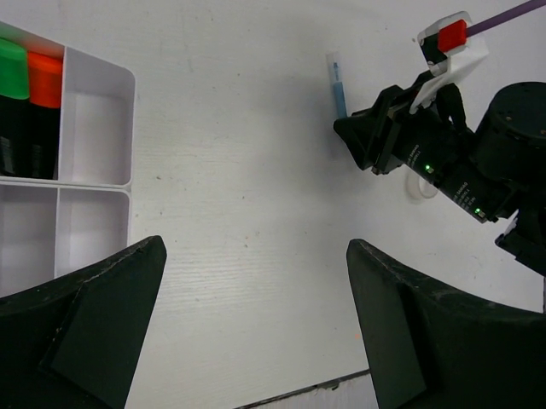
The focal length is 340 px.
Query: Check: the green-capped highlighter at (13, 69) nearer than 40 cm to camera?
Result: yes
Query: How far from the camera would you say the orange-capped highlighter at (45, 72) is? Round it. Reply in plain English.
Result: It's roughly 23 cm from the lens.
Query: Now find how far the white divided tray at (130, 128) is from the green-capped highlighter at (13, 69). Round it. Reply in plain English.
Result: The distance is about 9 cm.
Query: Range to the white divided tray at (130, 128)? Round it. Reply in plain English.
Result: Its depth is about 28 cm.
